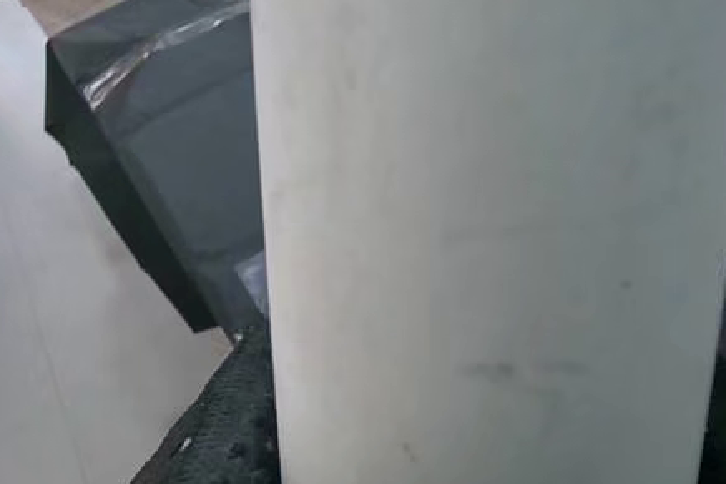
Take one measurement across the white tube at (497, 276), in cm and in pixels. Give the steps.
Real span ~ 3.9 cm
Opposite edges: (269, 276), (720, 276)
Apparent span = 720 - 269 = 451 px
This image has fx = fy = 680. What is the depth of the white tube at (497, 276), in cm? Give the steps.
Distance from the camera = focal length * real span / apparent span = 680 * 3.9 / 451 = 5.9 cm
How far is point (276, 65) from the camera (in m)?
0.06
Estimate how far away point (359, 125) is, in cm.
5.7
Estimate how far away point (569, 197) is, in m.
0.06
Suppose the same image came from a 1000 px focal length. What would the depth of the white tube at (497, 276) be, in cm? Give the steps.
Distance from the camera = focal length * real span / apparent span = 1000 * 3.9 / 451 = 8.6 cm
